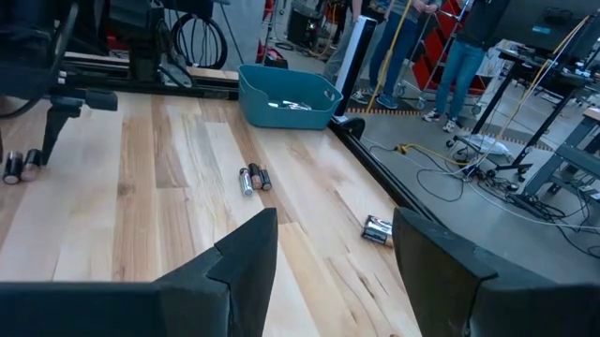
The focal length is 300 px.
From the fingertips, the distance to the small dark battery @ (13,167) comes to forty-one centimetres.
